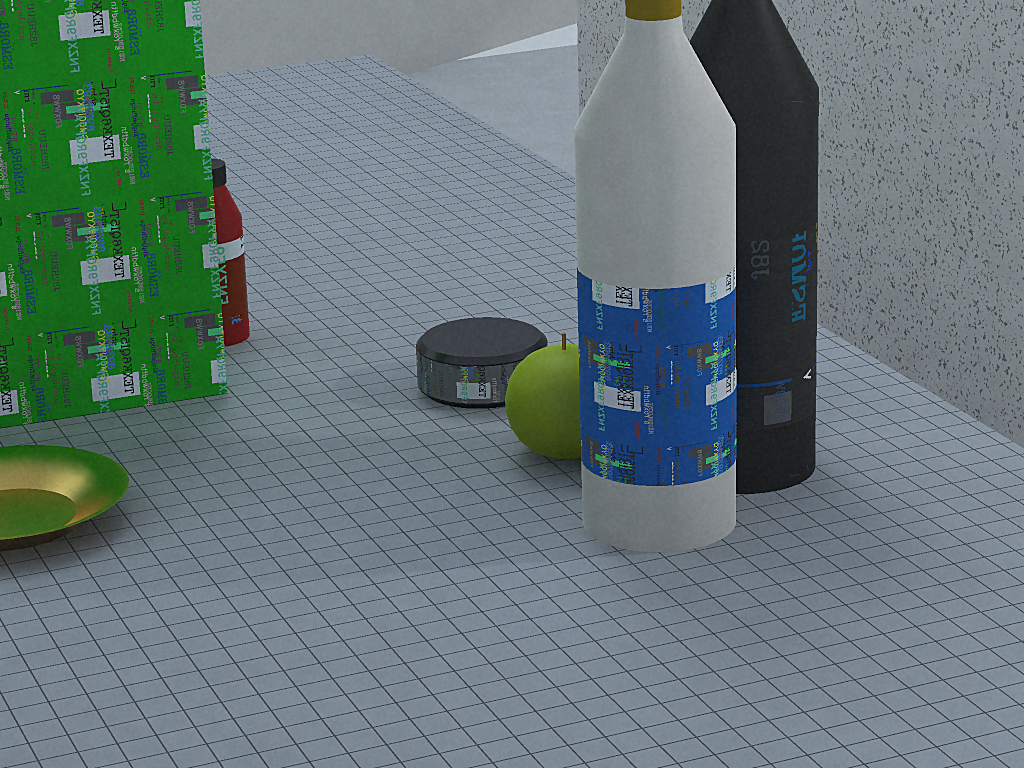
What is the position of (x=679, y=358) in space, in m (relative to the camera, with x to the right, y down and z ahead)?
(0.091, -0.014, 1.486)

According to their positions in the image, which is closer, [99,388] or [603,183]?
[603,183]

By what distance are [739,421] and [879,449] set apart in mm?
119

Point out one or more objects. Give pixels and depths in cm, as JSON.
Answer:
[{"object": "bottle", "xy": [656, 293], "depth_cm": 147.2}]

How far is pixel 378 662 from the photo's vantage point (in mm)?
1407

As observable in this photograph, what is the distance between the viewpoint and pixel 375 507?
1597 millimetres

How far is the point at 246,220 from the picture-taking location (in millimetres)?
2143

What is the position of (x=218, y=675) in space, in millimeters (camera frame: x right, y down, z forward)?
(-150, 149, 1398)

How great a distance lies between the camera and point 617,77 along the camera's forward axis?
4.783ft

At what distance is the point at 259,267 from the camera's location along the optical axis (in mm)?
2030

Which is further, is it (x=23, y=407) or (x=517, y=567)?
(x=23, y=407)

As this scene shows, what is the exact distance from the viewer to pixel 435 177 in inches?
88.18

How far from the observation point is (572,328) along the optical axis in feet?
6.173

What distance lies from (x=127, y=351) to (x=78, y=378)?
35 millimetres

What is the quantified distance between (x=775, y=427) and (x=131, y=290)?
430 mm

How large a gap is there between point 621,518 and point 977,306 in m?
0.669

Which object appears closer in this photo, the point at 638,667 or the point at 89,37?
the point at 638,667

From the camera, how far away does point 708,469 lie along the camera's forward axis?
4.978ft
